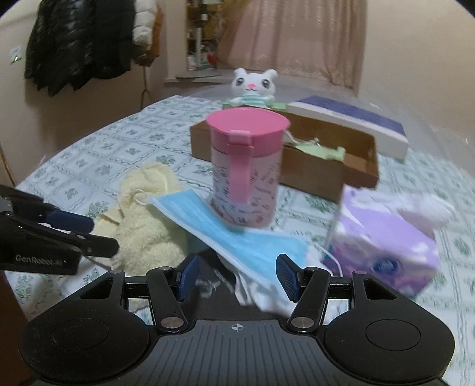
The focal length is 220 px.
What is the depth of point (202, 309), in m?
0.163
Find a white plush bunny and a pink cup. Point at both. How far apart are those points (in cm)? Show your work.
White plush bunny: pixel (251, 89), depth ≈ 54.8 cm
Pink cup: pixel (246, 136), depth ≈ 20.0 cm
Gap in the image plane ≈ 25.4 cm
Depth gap = 54.8 - 20.0 = 34.8 cm
Total distance = √(gap in the image plane² + depth gap²) = √(25.4² + 34.8²) = 43.1 cm
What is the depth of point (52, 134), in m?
0.916
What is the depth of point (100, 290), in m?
0.078
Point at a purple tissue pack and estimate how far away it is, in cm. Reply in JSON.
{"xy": [376, 243], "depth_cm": 18.3}
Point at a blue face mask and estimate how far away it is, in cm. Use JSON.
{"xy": [253, 251], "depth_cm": 23.6}
